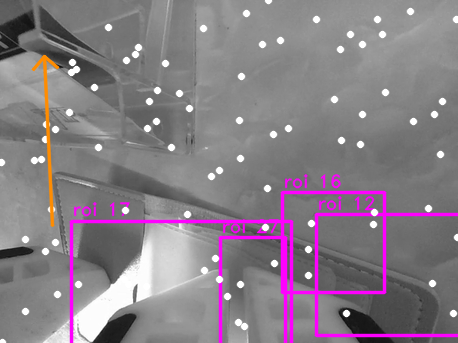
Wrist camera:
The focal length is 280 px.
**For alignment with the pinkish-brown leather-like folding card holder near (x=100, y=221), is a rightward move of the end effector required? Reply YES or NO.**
NO

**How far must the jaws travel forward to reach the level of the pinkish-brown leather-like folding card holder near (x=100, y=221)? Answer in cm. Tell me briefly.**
Close to 4.8 centimetres.

